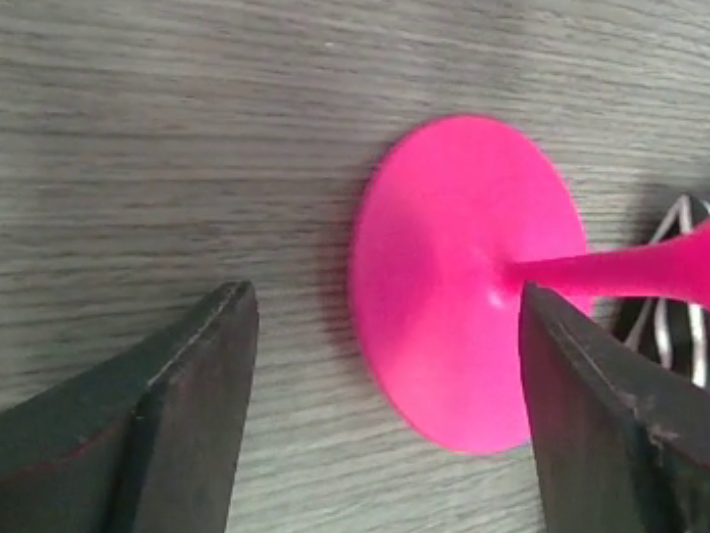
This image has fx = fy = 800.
The arm's lateral step to align the jaws with the black-and-white striped cloth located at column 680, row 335 is three inches to the right.
